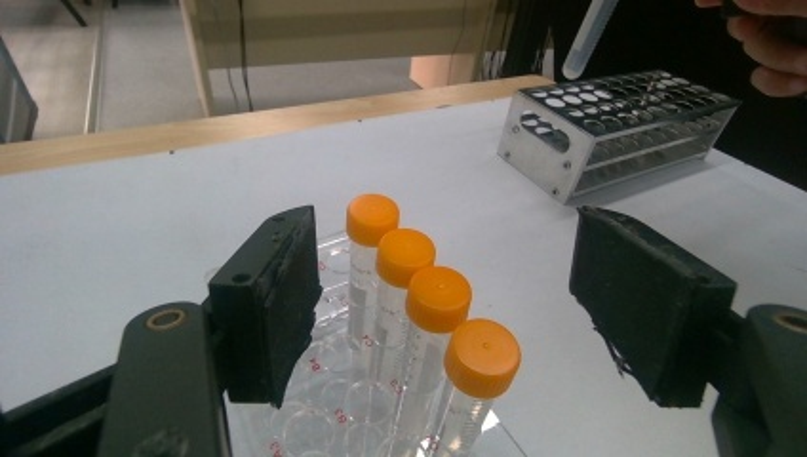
Q: Roughly how long would you say the metal rack is?
A: ~0.26 meters
